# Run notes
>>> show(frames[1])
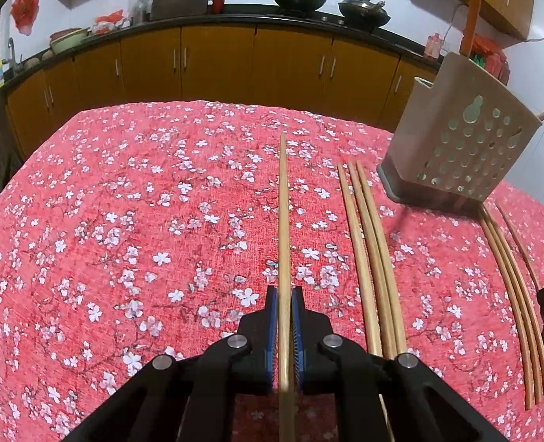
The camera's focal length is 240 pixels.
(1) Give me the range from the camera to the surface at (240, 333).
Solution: About 83 mm.
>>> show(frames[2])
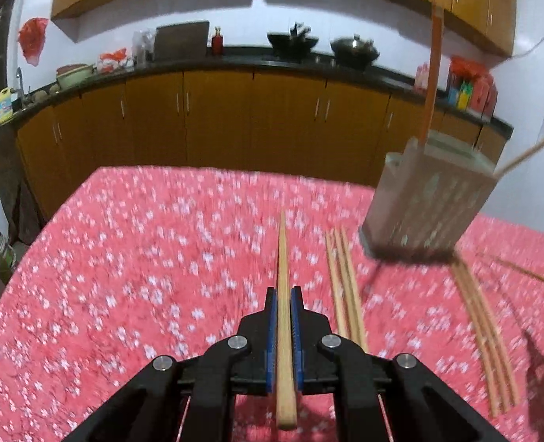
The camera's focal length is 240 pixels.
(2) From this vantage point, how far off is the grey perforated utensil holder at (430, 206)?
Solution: About 207 mm.
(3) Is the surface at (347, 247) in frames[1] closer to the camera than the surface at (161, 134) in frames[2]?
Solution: Yes.
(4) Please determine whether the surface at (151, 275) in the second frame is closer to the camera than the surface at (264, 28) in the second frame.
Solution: Yes.
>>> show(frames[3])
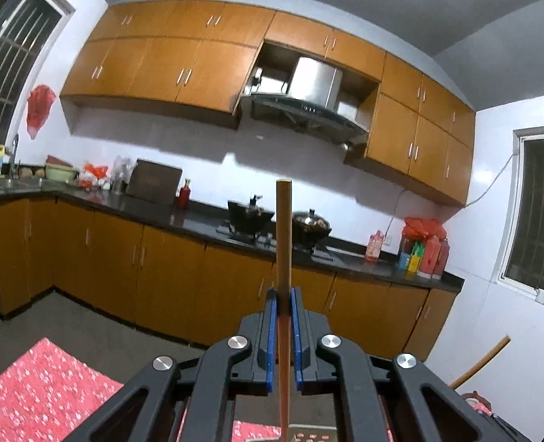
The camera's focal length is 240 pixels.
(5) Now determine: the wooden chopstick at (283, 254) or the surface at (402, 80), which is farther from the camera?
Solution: The surface at (402, 80).
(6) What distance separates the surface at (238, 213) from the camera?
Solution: About 1483 mm.
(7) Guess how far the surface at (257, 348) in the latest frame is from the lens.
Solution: About 75 mm.
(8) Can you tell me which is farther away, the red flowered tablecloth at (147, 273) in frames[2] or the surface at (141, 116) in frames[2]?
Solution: The surface at (141, 116) in frames[2].
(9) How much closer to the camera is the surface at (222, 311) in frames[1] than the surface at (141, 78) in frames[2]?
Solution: 920 mm.
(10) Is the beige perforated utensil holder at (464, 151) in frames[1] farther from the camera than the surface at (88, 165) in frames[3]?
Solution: No.
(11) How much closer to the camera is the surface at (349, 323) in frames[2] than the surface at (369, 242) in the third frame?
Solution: 1675 mm.
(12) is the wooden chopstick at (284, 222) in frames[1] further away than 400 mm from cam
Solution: No.
